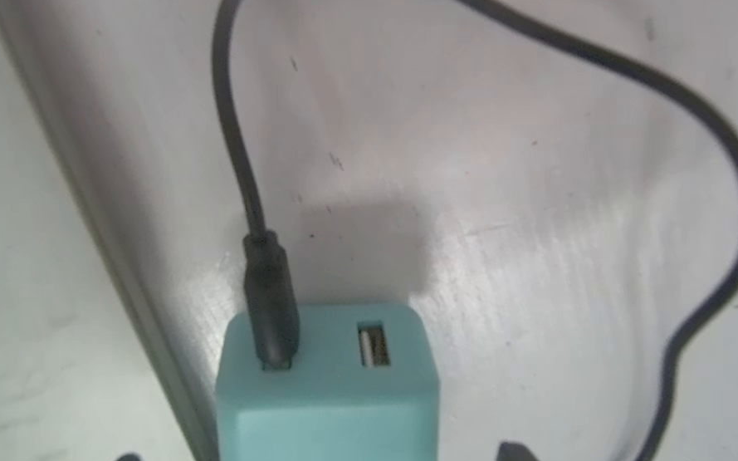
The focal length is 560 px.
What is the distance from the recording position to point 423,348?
116 mm

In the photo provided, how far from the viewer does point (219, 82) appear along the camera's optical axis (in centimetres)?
9.8

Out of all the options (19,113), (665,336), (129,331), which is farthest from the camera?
(665,336)

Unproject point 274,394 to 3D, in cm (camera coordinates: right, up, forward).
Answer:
(-1.8, -2.7, 10.2)

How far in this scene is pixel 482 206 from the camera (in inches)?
4.70

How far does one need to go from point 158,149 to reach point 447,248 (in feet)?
0.203

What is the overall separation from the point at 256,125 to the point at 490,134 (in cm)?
4.5

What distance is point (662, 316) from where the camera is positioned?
13.8 cm

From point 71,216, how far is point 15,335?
0.029m

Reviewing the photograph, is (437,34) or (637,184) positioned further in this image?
(637,184)

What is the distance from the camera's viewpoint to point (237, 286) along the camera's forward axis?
0.117 metres

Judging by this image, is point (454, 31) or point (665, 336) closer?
point (454, 31)

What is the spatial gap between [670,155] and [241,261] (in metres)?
0.087

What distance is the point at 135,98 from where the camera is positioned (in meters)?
0.096

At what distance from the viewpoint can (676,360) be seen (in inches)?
5.68

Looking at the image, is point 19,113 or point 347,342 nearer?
point 19,113

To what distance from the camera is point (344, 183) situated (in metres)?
0.112

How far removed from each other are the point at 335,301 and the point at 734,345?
89 millimetres

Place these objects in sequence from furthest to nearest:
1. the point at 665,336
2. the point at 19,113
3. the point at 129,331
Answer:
1. the point at 665,336
2. the point at 129,331
3. the point at 19,113

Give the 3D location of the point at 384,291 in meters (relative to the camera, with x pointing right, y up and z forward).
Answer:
(0.002, -0.011, 0.125)

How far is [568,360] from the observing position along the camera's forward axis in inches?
5.51

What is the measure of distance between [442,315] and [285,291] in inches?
1.57

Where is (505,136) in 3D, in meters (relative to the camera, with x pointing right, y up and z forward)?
(0.025, 0.017, 0.113)
